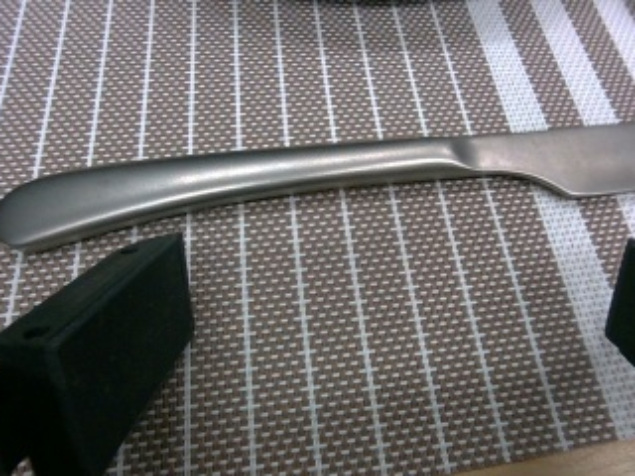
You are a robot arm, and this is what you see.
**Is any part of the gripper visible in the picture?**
Yes, its black fingers show at the sides of the picture.

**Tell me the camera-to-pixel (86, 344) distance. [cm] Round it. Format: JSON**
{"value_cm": 6}

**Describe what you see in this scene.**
A metal table knife lies across a woven brown and white mat, with its handle on the left and its blade running off the right edge. Black gripper fingers show at the lower left and right edge. A bit of pale tan surface is visible at the bottom right, and part of a dark object shows at the top.

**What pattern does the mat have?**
A woven texture with pale stripes

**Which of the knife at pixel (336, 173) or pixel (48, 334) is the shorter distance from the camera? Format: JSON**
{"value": "pixel (48, 334)"}

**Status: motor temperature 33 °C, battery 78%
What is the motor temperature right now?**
The motor temperature is 33 °C.

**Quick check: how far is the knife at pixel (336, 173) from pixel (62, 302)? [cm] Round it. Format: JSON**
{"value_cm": 6}

